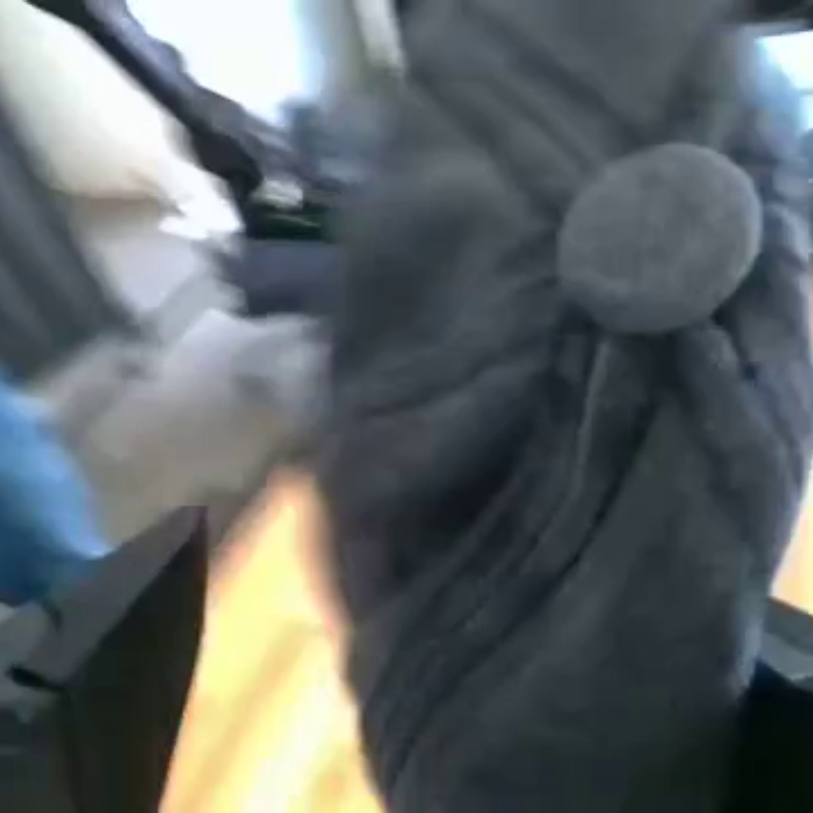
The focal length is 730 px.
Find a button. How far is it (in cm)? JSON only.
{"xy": [662, 226], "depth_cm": 5.9}
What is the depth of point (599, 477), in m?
0.06
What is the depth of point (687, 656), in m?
0.06
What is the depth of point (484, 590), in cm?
6.6
